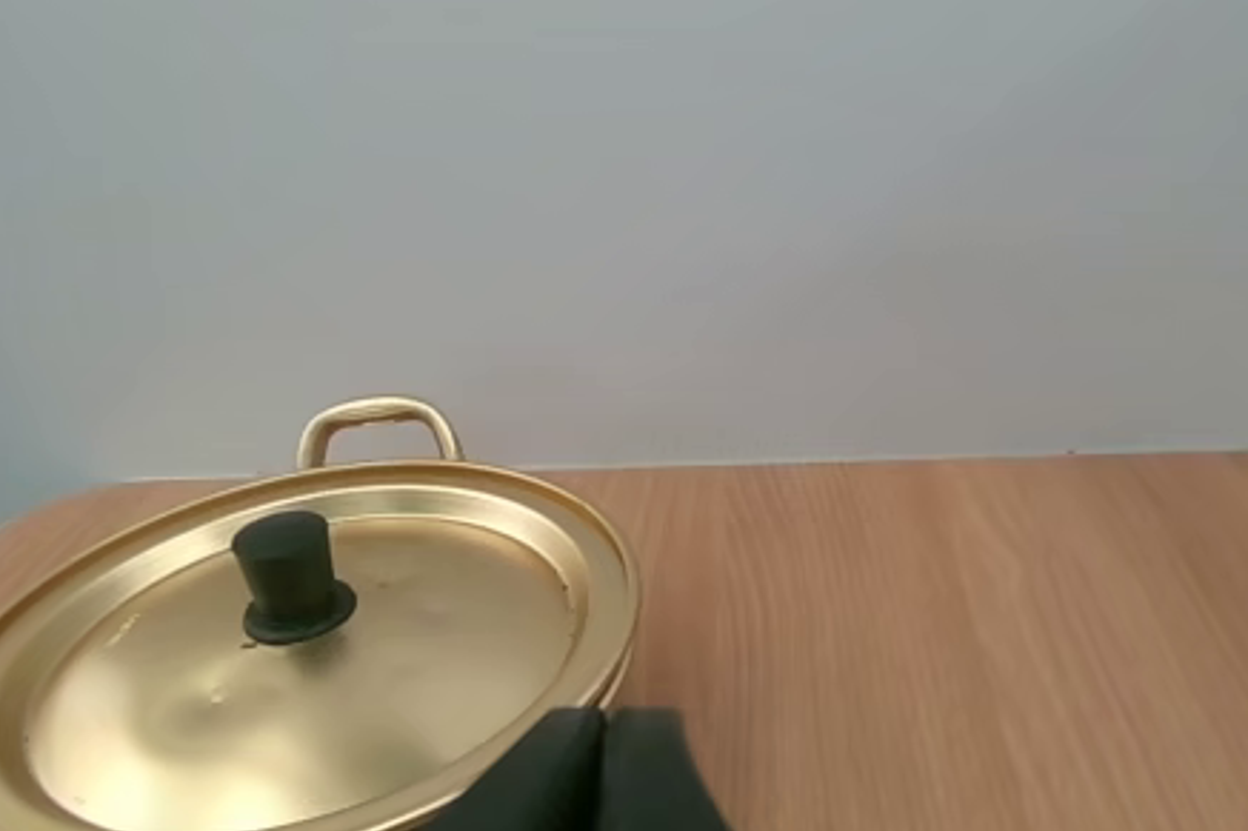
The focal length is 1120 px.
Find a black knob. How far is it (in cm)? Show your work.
Location: (289, 575)
Endpoints: (284, 511), (304, 641)
Apparent span = sqrt((304 - 284)**2 + (641 - 511)**2) = 132 px
Actual span ~ 3.1 cm
Distance from the camera = focal length * actual span / apparent span = 1120 * 3.1 / 132 = 26.3 cm
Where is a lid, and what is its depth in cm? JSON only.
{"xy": [398, 681], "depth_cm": 25.3}
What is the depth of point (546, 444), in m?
0.51
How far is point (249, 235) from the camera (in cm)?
45.9
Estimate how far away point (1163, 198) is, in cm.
44.1
